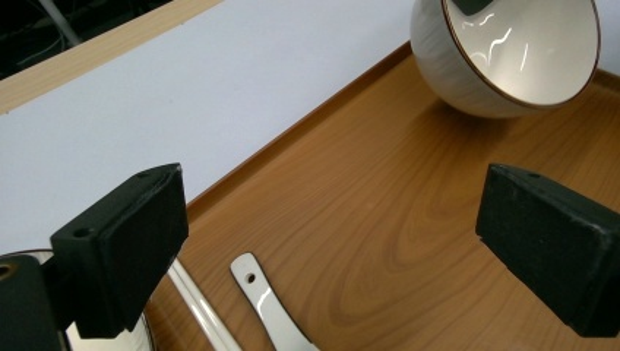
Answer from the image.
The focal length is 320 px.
Figure out whether point column 459, row 155 or point column 299, row 119 is nearer the camera. Reply in plain English. Answer: Point column 459, row 155, by the look of it.
Which is the far one, point column 432, row 176 or point column 322, row 272? Reply in plain English. Answer: My answer is point column 432, row 176.
What's the camera depth reading for point column 211, row 334? Reply in plain English. Answer: I'd say 178 millimeters.
camera distance: point column 151, row 31 less than point column 106, row 323? Return a boolean. Answer: false
